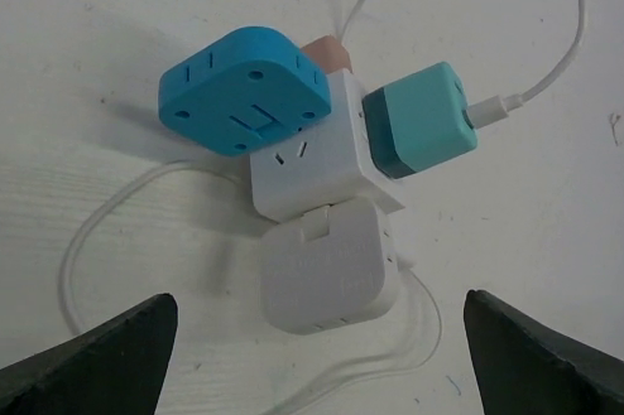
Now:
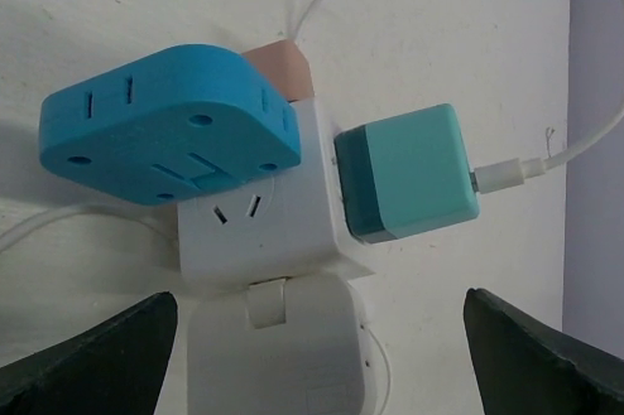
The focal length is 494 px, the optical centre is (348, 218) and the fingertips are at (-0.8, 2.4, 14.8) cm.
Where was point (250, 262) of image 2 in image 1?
[301, 191]
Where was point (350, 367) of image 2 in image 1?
[374, 260]
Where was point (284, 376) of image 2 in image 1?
[328, 271]
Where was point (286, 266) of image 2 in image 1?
[327, 192]
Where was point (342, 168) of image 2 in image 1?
[368, 119]
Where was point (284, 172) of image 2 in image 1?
[322, 121]
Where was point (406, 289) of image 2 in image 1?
[458, 256]
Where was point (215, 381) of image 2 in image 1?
[279, 280]
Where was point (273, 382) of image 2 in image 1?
[320, 277]
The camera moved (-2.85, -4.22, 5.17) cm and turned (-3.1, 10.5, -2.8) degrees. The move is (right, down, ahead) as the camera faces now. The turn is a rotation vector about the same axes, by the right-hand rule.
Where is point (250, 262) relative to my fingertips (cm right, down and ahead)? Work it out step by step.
In image 1: (301, 191)
Lens distortion: small
With the camera's turn undone = (301, 191) rotated by (3.1, -10.5, 2.8) degrees = (209, 158)
Disparity in y = 158 − 262 = -104 px
Pixels from centre = 158 − 218 = -60 px
Depth = (focal length × move down − pixels from centre × move ahead) ÷ disparity = (494 × (-4.22) − (-60) × 5.17) ÷ (-104) = (-2084.68 − (-310.2)) ÷ (-104) = -1774.48 ÷ (-104) = 17.1 cm
Right of the camera = (x − centre x) × depth ÷ focal length = (250 − 348) × 17.1 ÷ 494 = -3.4 cm
Down from the camera = (y − centre y) × depth ÷ focal length = (262 − 218) × 17.1 ÷ 494 = 1.5 cm
From the fingertips = (right, down, depth) − fingertips = (-3.4, 1.5, 17.1) − (-0.8, 2.4, 14.8) = (-2.6, -0.9, 2.3) cm
Between the fingers? no
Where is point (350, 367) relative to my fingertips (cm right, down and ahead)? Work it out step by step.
In image 1: (374, 260)
Lens distortion: small
With the camera's turn undone = (374, 260) rotated by (3.1, -10.5, 2.8) degrees = (282, 232)
Disparity in y = 232 − 367 = -135 px
Pixels from centre = 232 − 218 = 14 px
Depth = (focal length × move down − pixels from centre × move ahead) ÷ disparity = (494 × (-4.22) − 14 × 5.17) ÷ (-135) = (-2084.68 − 72.38) ÷ (-135) = -2157.06 ÷ (-135) = 16.0 cm
Right of the camera = (x − centre x) × depth ÷ focal length = (350 − 348) × 16.0 ÷ 494 = 0.1 cm
Down from the camera = (y − centre y) × depth ÷ focal length = (367 − 218) × 16.0 ÷ 494 = 4.8 cm
From the fingertips = (right, down, depth) − fingertips = (0.1, 4.8, 16.0) − (-0.8, 2.4, 14.8) = (0.9, 2.4, 1.2) cm
Between the fingers? no
